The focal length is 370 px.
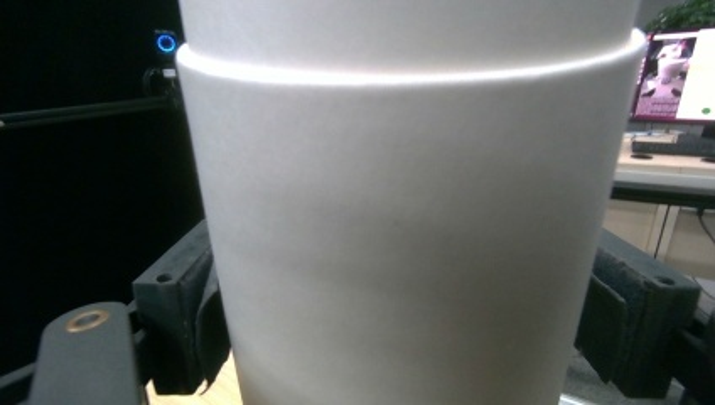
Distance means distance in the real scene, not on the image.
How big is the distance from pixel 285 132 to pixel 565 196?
35 mm

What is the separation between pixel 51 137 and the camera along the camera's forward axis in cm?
91.5

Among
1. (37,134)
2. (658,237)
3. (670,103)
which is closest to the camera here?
(37,134)

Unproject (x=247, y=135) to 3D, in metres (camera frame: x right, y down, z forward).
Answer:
(-0.013, -0.008, 0.044)

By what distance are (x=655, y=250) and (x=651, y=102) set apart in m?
0.69

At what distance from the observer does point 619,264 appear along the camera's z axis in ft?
0.23

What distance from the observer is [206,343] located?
0.07 metres

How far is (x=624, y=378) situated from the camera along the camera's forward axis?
0.07m

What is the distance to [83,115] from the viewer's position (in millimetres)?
953

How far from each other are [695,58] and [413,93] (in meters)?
2.03

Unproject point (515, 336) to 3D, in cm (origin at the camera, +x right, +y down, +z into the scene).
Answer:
(2.3, 1.9, 5.3)

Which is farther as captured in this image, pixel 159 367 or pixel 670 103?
pixel 670 103

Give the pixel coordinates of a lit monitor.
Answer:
(678, 76)

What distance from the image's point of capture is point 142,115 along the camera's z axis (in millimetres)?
1073

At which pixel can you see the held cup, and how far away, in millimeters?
(405, 235), 43 millimeters

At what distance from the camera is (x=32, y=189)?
89.3 cm

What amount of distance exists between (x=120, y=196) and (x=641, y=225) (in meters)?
1.71

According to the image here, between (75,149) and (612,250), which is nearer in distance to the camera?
(612,250)

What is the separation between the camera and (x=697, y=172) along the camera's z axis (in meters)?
1.14
